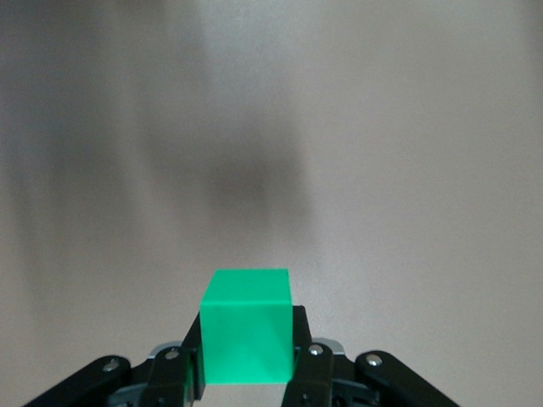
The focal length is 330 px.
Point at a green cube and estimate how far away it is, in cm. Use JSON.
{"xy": [246, 305], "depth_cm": 12.5}
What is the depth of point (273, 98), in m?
0.29
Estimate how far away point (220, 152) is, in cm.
28.9
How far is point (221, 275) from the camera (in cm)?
15.3
